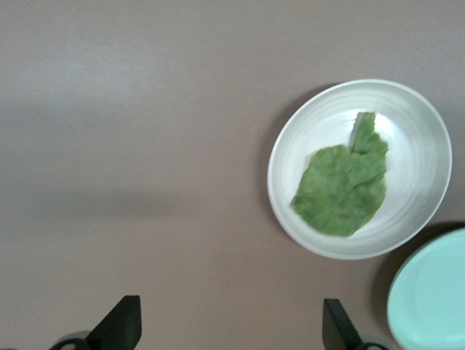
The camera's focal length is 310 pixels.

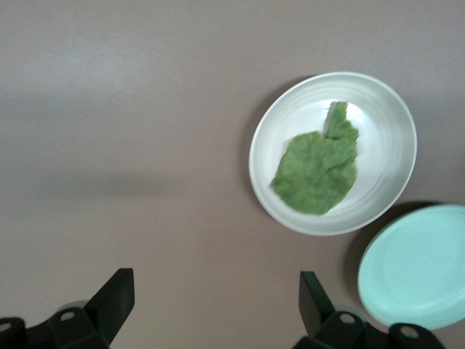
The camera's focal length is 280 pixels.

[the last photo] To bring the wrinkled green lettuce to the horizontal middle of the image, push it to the left.
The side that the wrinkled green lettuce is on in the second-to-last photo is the right.
